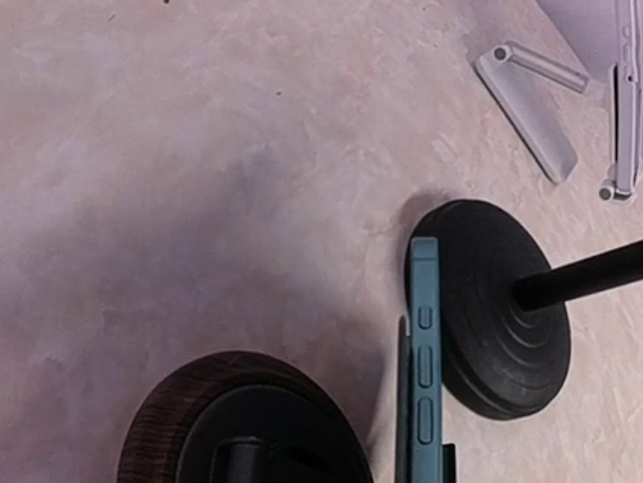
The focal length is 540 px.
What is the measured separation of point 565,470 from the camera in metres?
0.24

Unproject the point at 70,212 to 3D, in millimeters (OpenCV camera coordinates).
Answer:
(-79, -10, 156)

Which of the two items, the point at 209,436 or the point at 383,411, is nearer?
the point at 209,436

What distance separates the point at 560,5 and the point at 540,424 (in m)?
0.58

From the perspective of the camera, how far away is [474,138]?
31.8cm

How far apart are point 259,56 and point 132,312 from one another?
0.439 feet

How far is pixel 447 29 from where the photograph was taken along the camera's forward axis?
0.36 metres

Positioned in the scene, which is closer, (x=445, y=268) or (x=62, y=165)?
(x=62, y=165)

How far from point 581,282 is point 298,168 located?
0.13 meters

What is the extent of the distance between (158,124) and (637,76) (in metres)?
0.29

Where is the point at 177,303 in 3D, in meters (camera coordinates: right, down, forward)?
(-0.046, 0.019, 0.166)

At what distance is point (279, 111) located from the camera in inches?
8.97

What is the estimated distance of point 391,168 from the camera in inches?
10.09

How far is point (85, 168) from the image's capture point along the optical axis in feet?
0.54

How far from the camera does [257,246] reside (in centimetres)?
19.3

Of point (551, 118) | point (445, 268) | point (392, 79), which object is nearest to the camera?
point (445, 268)

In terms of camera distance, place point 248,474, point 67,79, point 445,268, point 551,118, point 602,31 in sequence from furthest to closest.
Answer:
1. point 602,31
2. point 551,118
3. point 445,268
4. point 67,79
5. point 248,474

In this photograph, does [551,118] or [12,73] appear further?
[551,118]

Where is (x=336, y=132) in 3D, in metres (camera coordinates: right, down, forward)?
(0.006, -0.050, 0.244)

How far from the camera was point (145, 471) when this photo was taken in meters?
0.12

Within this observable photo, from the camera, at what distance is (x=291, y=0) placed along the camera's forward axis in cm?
26.7

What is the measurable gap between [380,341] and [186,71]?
134 mm

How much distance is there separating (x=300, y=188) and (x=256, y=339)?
0.225ft
